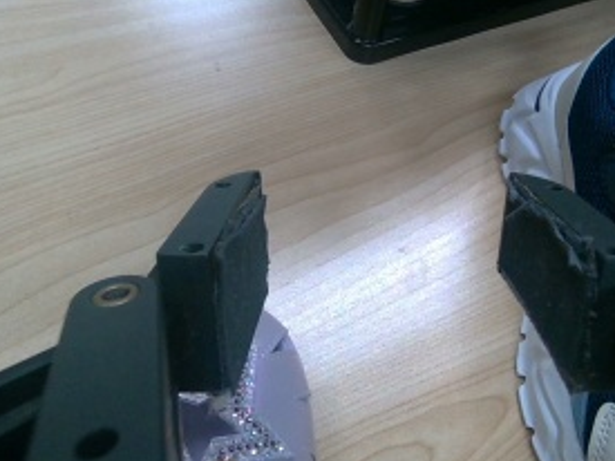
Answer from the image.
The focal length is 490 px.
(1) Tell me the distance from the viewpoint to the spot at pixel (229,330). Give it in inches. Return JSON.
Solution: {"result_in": 3.2}
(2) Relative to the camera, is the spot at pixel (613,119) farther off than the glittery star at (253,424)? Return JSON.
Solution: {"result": true}
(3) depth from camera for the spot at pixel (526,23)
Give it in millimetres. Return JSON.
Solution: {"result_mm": 297}
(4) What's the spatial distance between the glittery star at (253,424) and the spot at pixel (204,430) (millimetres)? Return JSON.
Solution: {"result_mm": 13}
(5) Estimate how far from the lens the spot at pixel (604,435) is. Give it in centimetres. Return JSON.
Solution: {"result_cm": 14.9}
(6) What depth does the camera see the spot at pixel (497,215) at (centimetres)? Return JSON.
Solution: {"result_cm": 22.8}
